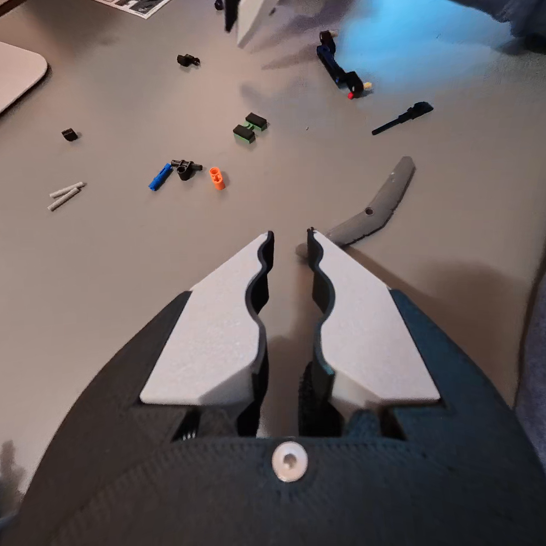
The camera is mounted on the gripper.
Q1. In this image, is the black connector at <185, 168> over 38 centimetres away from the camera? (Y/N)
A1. N

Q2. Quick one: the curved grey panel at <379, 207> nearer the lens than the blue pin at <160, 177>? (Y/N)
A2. Y

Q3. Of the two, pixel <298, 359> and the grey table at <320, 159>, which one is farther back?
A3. the grey table at <320, 159>

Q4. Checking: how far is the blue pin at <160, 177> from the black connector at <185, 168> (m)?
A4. 0.019 metres

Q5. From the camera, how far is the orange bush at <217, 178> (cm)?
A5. 21.1 centimetres

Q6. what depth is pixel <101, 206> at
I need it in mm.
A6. 217 millimetres

